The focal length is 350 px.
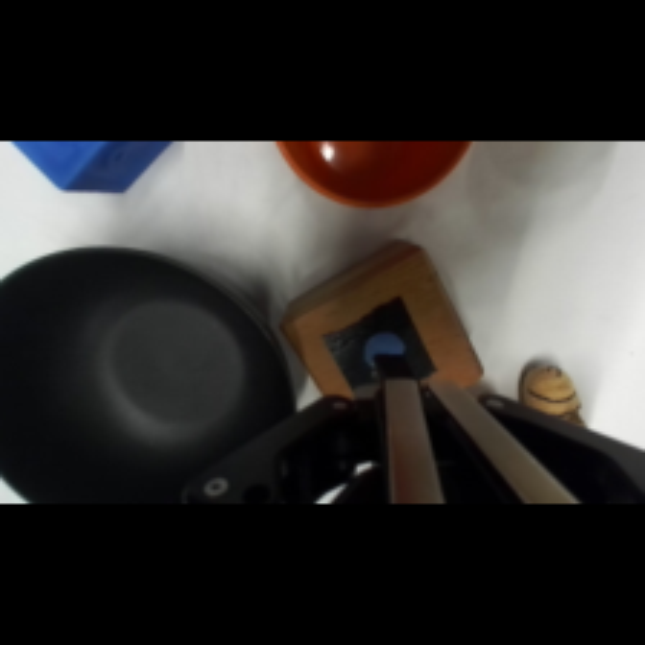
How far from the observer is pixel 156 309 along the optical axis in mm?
226

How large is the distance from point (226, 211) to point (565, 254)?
0.695ft

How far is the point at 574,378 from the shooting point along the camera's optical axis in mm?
240

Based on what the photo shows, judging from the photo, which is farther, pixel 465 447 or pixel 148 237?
pixel 148 237

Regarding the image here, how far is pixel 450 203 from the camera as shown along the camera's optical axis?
0.686 feet

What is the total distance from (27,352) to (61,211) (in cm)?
8.7

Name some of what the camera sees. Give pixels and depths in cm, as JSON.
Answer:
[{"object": "blue cube", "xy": [93, 162], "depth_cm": 16.1}, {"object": "orange cup", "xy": [375, 165], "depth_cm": 19.8}]

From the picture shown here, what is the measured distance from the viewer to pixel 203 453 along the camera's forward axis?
0.803 ft

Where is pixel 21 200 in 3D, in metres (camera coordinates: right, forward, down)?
(-0.183, 0.210, -0.077)

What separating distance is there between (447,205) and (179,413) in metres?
0.225

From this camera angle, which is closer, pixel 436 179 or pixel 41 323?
pixel 436 179

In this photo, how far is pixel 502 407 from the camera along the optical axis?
105mm

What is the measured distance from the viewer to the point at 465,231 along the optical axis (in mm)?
214

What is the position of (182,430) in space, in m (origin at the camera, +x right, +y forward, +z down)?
(-0.101, 0.249, 0.074)

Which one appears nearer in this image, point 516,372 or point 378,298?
point 378,298

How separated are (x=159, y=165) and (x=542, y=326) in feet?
0.854

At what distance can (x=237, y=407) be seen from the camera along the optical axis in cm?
24.3

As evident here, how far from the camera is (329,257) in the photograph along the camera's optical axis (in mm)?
219
